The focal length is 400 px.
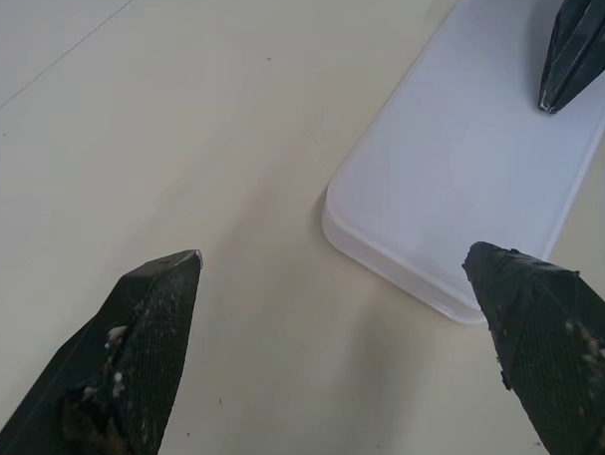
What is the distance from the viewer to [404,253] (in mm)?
155

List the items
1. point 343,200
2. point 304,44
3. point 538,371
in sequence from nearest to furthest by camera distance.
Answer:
point 538,371
point 343,200
point 304,44

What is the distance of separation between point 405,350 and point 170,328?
0.111m

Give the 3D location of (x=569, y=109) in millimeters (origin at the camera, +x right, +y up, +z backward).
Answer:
(120, 53, -177)

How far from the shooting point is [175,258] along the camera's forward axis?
9.3cm

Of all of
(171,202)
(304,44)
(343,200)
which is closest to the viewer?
(343,200)

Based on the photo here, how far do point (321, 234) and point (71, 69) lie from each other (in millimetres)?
180

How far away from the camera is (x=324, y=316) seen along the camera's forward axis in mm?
168

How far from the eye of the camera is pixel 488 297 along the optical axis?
91 millimetres

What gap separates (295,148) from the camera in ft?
0.661

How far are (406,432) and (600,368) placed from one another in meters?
0.107

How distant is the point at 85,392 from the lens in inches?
2.19

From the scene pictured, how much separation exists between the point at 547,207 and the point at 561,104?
0.049 meters

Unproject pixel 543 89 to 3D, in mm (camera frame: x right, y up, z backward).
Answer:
(105, 61, -173)

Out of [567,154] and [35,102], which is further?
[35,102]

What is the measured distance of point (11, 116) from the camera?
21.7cm

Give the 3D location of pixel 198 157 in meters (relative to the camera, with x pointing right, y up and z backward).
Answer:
(-0.053, 0.035, -0.201)

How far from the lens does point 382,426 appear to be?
0.495ft

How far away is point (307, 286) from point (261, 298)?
0.067 feet

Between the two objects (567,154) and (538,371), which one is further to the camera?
(567,154)

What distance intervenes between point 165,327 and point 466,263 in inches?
2.96

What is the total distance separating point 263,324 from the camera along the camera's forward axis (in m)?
0.166
